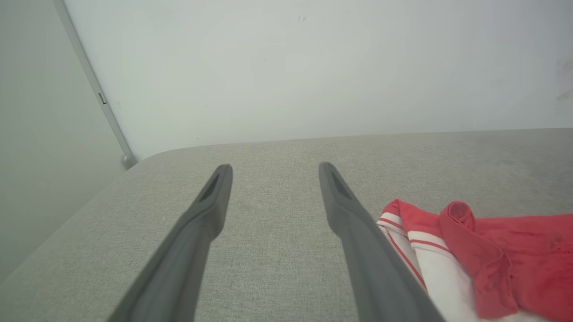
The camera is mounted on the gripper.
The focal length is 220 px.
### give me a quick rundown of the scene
Two dark gripper fingers reach in over a plain greyish-beige surface with a pale upright surface behind it. A piece of red and white fabric lies at the lower right, and the rest of the surface is mostly bare.

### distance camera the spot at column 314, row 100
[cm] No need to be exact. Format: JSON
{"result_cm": 67}

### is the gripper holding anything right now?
No, there's nothing between the two fingers.

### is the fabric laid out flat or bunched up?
It's bunched up, with visible folds and creases.

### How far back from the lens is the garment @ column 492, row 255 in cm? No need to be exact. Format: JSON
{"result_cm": 16}

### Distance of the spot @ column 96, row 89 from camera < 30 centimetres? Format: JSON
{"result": false}

